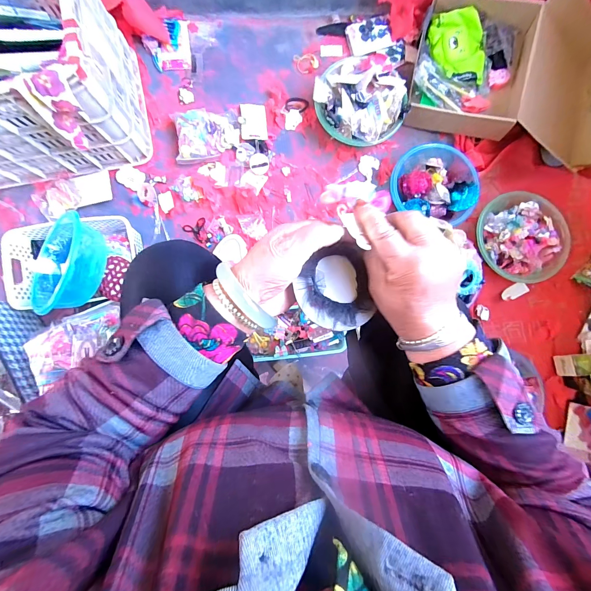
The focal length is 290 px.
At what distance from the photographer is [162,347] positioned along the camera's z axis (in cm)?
24.2

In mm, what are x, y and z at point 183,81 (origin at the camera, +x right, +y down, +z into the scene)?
(-315, -600, 819)

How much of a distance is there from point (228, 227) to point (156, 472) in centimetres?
65.9

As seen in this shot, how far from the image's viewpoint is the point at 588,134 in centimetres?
85.0

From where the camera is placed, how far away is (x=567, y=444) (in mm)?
784

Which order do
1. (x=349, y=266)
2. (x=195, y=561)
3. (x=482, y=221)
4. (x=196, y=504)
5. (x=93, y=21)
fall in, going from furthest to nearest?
(x=482, y=221) > (x=93, y=21) > (x=349, y=266) > (x=196, y=504) > (x=195, y=561)

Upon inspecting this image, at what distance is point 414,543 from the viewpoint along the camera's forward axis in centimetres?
16.9

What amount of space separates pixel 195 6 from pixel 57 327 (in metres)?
0.917

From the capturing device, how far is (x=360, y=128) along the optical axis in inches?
29.27

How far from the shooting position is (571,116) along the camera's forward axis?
0.858 m

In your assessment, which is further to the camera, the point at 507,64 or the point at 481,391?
the point at 507,64

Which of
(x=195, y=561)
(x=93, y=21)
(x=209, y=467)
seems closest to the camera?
(x=195, y=561)

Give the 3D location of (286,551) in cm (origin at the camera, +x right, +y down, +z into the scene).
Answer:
(-0.4, 11.8, 13.5)

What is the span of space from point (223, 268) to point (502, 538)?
10.69 inches

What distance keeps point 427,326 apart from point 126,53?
0.995m

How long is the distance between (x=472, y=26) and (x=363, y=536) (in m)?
1.168

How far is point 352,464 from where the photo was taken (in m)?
0.216

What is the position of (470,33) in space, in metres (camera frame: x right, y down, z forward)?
(0.478, -0.717, 0.800)

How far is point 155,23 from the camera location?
773 millimetres

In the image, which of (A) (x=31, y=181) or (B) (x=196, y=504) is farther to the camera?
(A) (x=31, y=181)

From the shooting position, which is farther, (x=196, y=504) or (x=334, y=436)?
(x=334, y=436)

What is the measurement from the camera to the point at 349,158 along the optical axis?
0.825m

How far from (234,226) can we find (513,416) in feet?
2.317
